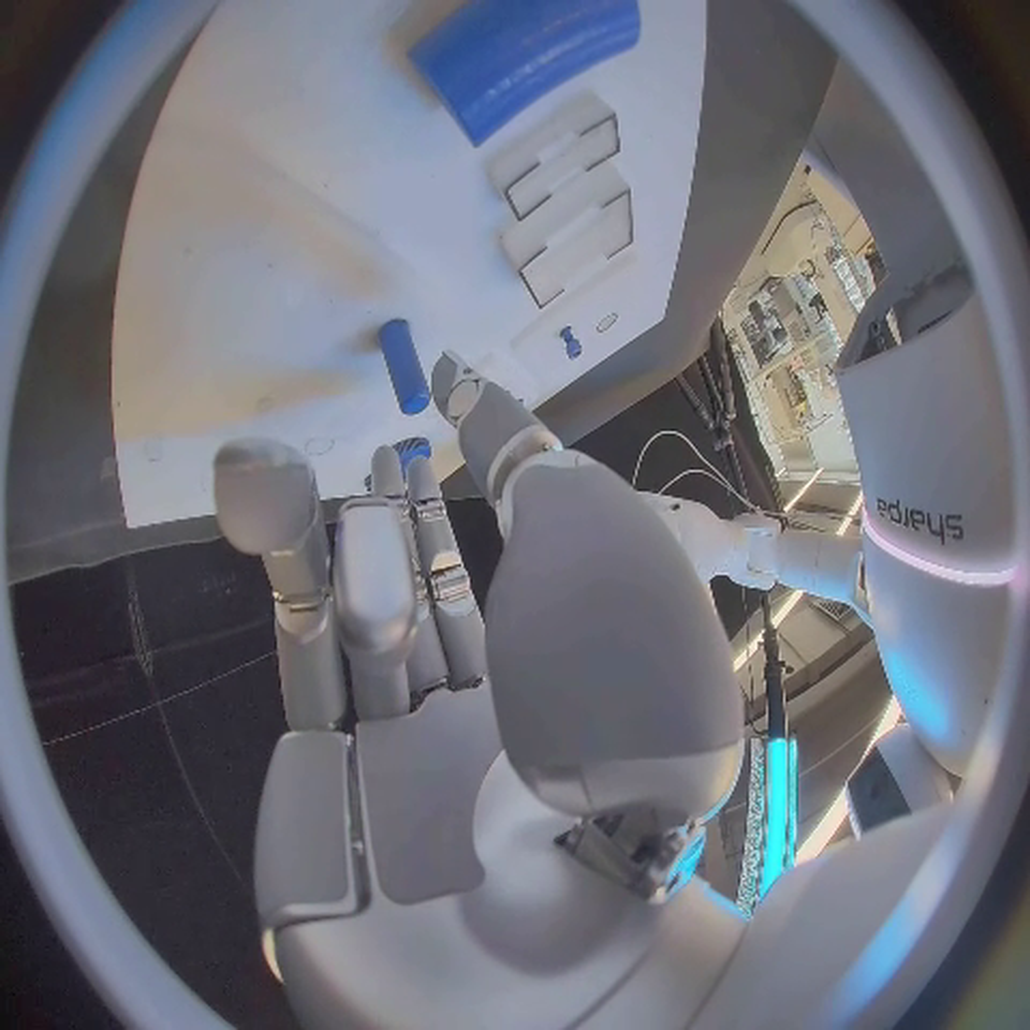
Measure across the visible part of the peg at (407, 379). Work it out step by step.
True size ≈ 4.4 cm
Opposite edges: (389, 320), (418, 412)
Apparent size = √((418 − 389)² + (412 − 320)²) = 96 px
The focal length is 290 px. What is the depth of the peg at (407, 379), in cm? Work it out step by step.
Distance from the camera = focal length × true size / apparent size = 290 × 4.4 / 96 = 13.3 cm
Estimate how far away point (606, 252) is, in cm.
13.4
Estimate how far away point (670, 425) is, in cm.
69.2
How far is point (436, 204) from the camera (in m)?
0.092
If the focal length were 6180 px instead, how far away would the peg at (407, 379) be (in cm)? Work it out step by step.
Distance from the camera = focal length × true size / apparent size = 6180 × 4.4 / 96 = 283.3 cm
